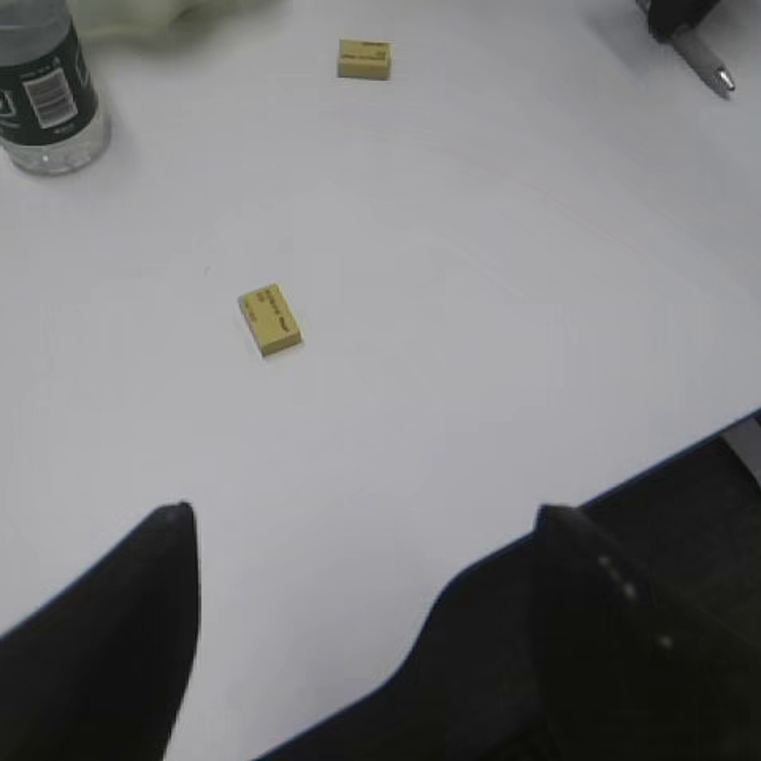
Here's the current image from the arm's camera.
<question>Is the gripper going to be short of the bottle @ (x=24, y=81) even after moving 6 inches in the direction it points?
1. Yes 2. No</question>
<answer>1.</answer>
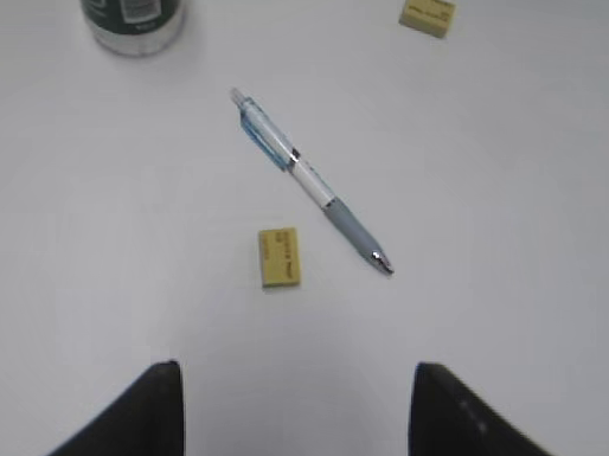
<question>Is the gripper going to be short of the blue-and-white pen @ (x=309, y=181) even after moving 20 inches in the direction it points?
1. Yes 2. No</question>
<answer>2.</answer>
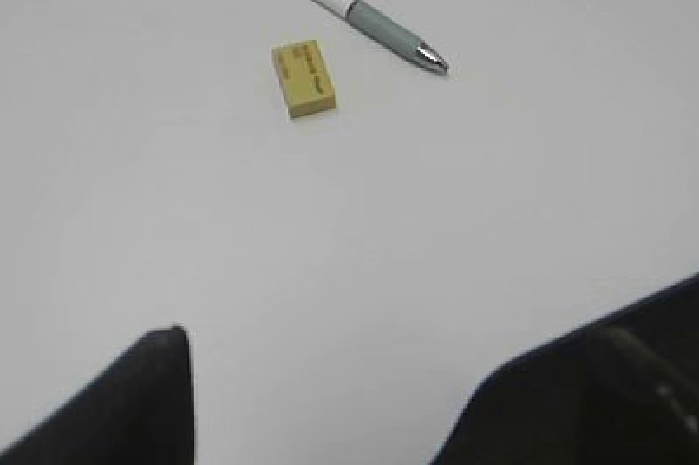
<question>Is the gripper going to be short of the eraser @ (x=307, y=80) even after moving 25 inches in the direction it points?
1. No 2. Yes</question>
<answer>1.</answer>
